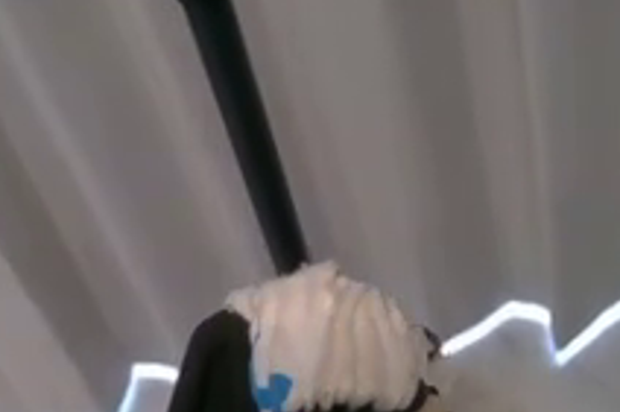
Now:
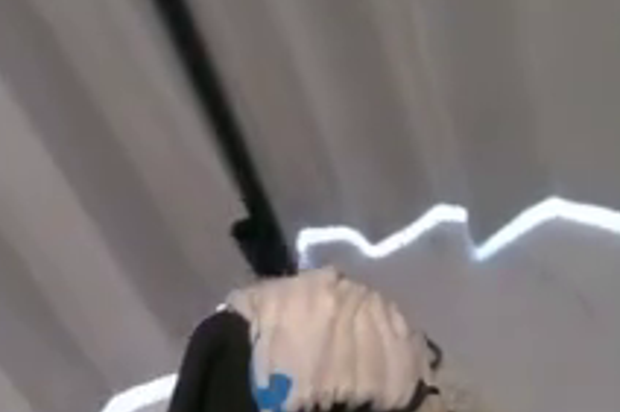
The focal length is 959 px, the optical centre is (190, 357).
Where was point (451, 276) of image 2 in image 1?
[523, 383]
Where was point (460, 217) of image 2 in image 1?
[541, 318]
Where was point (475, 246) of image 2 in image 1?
[555, 352]
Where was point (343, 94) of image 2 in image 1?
[432, 171]
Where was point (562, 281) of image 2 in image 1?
out of view
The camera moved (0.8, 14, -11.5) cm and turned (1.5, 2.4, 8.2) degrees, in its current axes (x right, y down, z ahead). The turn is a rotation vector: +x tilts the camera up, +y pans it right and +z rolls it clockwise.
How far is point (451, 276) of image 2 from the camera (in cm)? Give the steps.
Match in image 1: (523, 383)
Lens distortion: small
Without the rotation = (523, 383) rotated by (-1.5, -2.4, -8.2) degrees = (481, 363)
Parallax in y = 363 - 276 = 87 px
Pixels from centre = 363 - 357 = 6 px
Depth = (focal length * move down - pixels from centre * move ahead) / parallax = (959 * 14 - 6 * (-11.5)) / 87 = (13426 - (-69)) / 87 = 13495 / 87 = 155.1 cm
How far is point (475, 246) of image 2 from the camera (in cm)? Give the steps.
Match in image 1: (555, 352)
Lens distortion: small
Without the rotation = (555, 352) rotated by (-1.5, -2.4, -8.2) degrees = (507, 329)
Parallax in y = 329 - 246 = 83 px
Pixels from centre = 329 - 357 = -28 px
Depth = (focal length * move down - pixels from centre * move ahead) / parallax = (959 * 14 - (-28) * (-11.5)) / 83 = (13426 - 322) / 83 = 13104 / 83 = 157.9 cm
